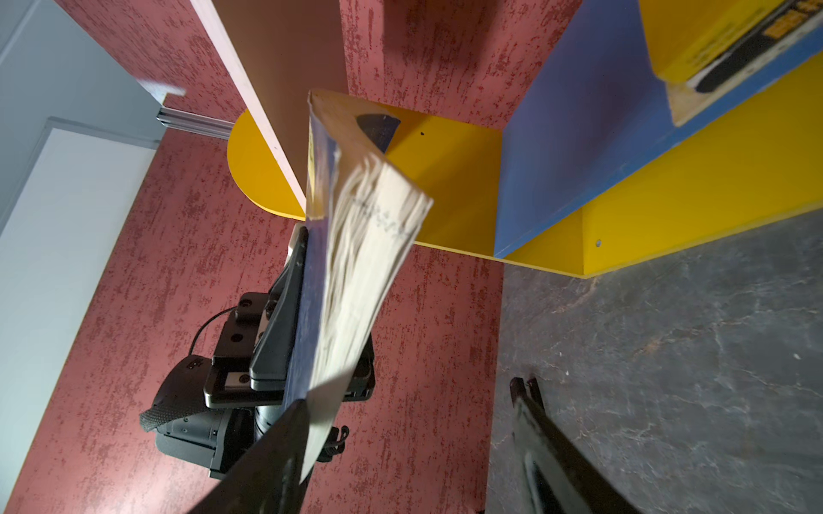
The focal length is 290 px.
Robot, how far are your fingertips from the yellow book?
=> It measures 0.187 m.
